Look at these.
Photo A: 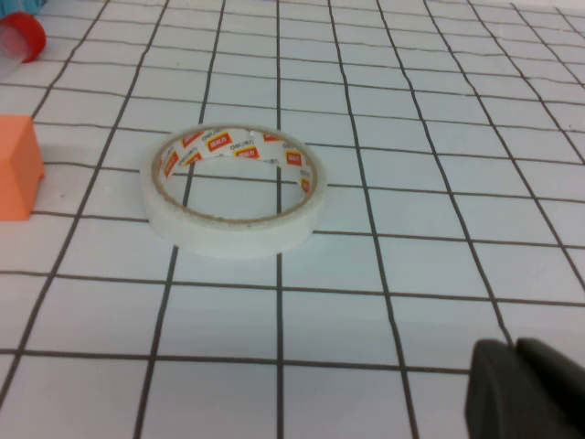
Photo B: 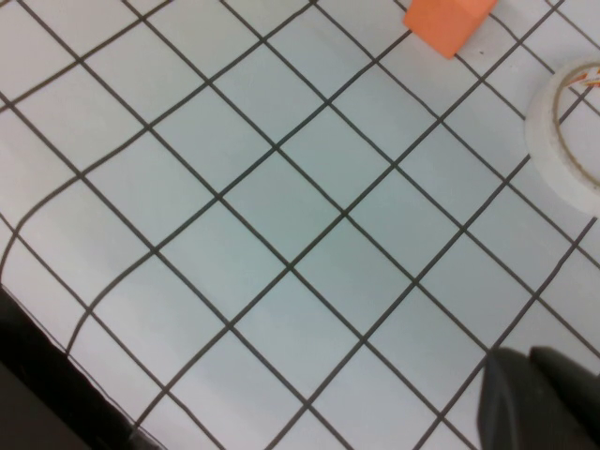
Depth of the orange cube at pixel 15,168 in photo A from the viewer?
Approx. 244 mm
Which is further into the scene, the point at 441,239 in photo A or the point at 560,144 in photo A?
The point at 560,144 in photo A
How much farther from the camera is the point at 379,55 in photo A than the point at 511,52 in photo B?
115 mm
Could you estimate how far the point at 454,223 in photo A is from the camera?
Approx. 293 mm
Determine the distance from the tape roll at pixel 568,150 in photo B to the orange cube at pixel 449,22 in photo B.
Approx. 92 mm
